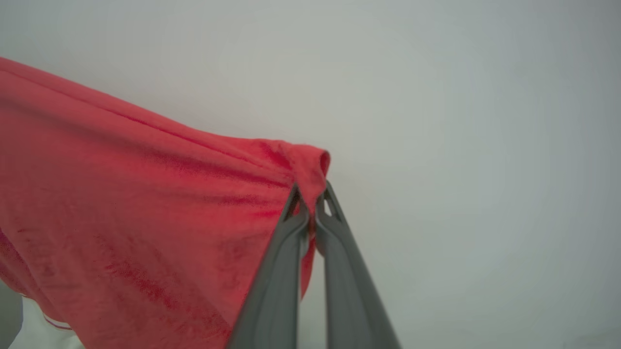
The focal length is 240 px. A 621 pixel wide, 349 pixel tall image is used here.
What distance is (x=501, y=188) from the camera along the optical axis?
0.965 feet

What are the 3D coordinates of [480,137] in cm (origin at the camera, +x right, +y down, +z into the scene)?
(20.0, -4.0, 27.6)

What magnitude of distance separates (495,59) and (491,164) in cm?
12.0

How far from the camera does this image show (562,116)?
27.8cm

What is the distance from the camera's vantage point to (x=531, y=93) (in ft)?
0.88

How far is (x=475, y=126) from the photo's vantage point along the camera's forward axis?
27.4 centimetres

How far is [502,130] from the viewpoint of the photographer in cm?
27.2

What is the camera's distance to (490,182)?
0.961ft

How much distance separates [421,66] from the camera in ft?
0.87

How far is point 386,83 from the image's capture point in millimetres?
276

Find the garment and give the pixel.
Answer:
(145,218)

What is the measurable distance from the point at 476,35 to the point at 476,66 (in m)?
0.04

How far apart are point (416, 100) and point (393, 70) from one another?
0.04 m

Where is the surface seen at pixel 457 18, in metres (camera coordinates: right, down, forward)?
(0.166, -0.173, 0.262)

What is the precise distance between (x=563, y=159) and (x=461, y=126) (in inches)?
5.83
